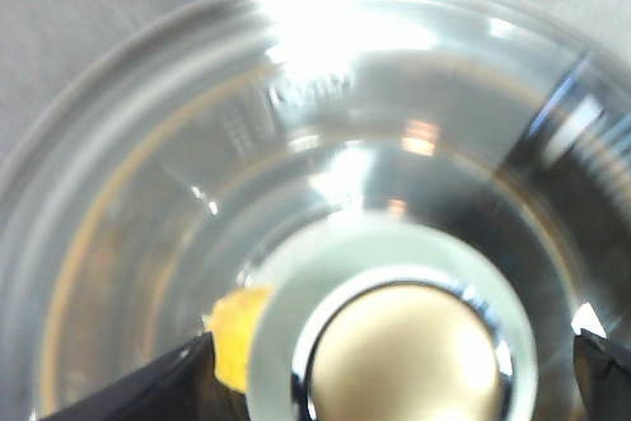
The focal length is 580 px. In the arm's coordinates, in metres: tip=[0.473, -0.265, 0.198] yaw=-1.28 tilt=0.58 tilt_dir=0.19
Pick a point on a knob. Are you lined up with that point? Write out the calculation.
Knob: at (393, 401)
Where the gripper would land: (395, 350)
Gap right in the picture ~ 0.000 m
Gap up in the picture ~ -0.011 m
Picture right, in the arm's axes = (cos(yaw), sin(yaw)) = (cos(-1.28), sin(-1.28)) = (0.287, -0.958)
Picture up, in the arm's axes = (-sin(yaw), cos(yaw)) = (0.958, 0.287)
Move = gap right * picture right + gap up * picture up = 0.000 * (0.287, -0.958) + (-0.011) * (0.958, 0.287) = (-0.011, -0.003) m
Target = tip + move = (0.473, -0.265) + (-0.011, -0.003) = (0.462, -0.268) m
Length of the move = sqrt((-0.011)**2 + (-0.003)**2) = 0.011 m
Lined up (within 0.02 m)? 0.011 < 0.02, so yes
